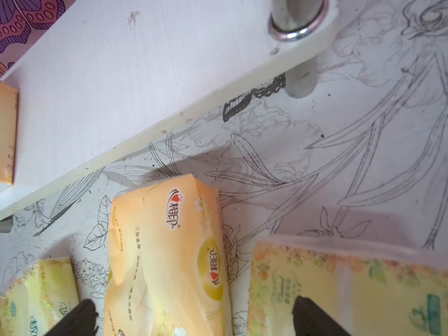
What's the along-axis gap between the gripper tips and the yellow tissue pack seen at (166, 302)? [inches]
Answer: 1.7 inches
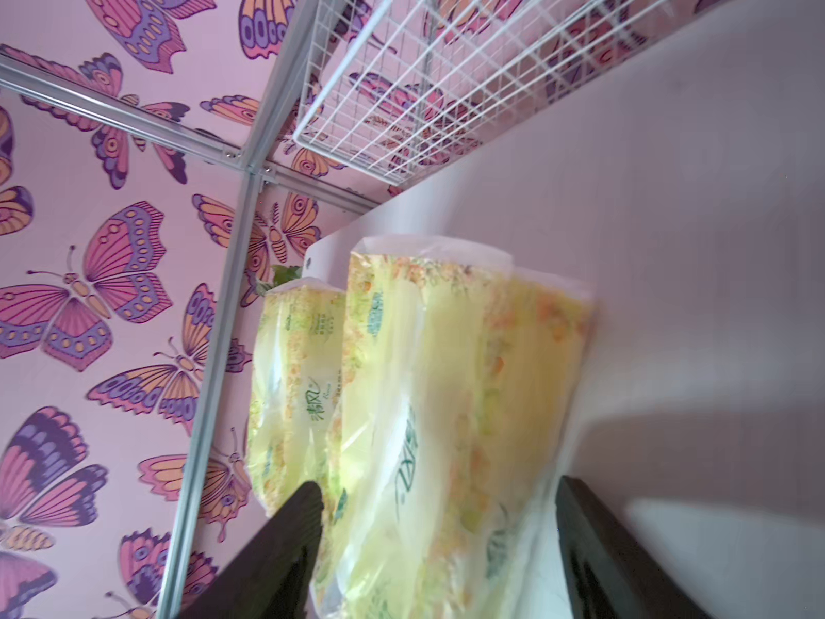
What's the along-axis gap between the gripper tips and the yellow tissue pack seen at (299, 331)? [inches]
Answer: 4.4 inches
